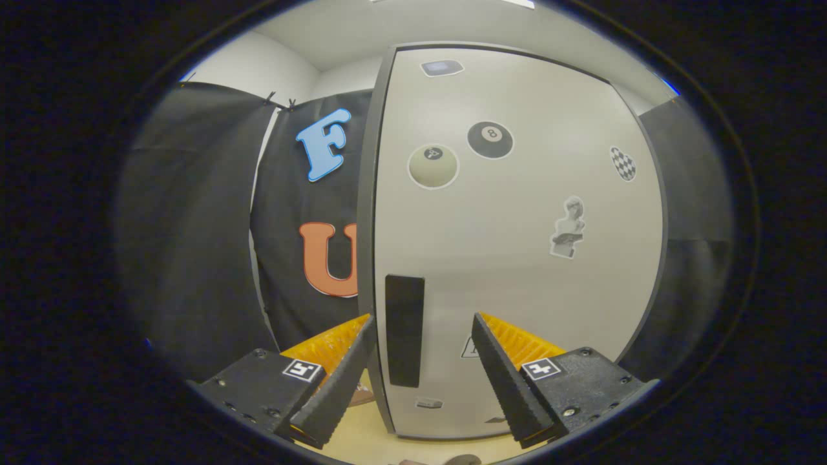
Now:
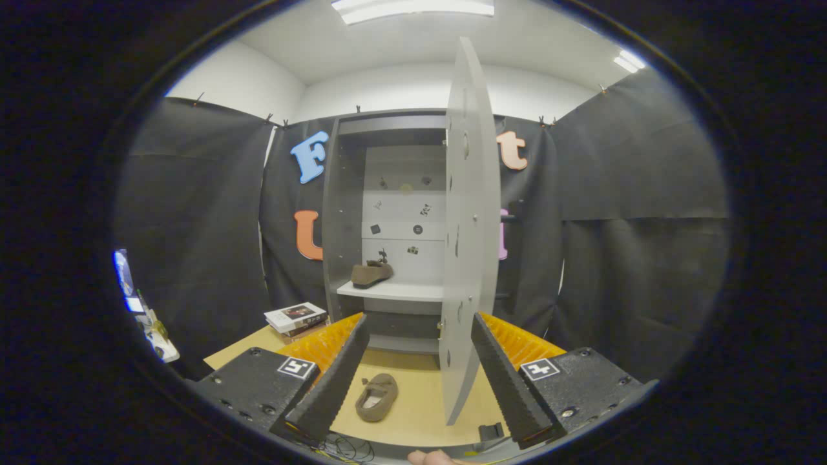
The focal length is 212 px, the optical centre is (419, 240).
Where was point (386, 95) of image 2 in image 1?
hidden
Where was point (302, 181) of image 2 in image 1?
[311, 178]
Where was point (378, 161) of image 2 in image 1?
hidden
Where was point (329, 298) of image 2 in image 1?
hidden
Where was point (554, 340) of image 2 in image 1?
hidden
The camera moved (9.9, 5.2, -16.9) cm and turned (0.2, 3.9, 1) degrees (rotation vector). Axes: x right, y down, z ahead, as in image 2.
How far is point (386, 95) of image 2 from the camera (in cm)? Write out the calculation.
In image 1: hidden, so can't triangulate
Depth ≈ 123.9 cm
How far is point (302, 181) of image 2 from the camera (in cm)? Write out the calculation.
In image 1: (311, 178)
Lens distortion: too large to triangulate
Depth ≈ 111.9 cm
